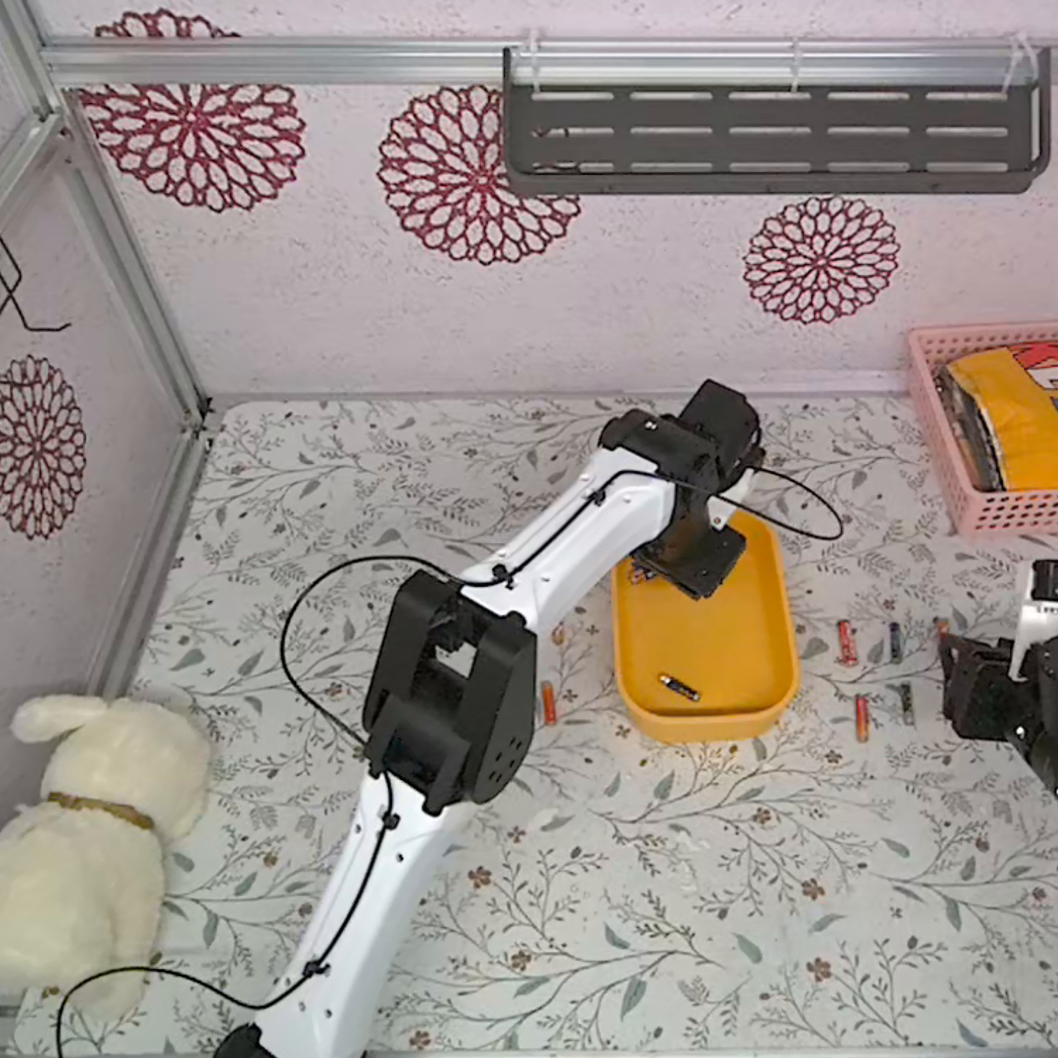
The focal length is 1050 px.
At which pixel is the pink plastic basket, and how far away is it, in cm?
(1037, 423), 109.1 cm
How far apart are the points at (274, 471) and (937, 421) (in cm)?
73.1
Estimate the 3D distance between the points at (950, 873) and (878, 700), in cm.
16.8
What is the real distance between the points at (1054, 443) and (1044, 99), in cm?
34.2
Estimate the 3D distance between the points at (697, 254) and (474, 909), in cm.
69.6
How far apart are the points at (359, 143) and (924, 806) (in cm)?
82.1
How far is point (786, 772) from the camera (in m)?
0.945
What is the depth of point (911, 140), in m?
0.958
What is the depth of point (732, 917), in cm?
86.5
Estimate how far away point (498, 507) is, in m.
1.143
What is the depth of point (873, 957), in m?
0.842
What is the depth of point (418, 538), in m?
1.121
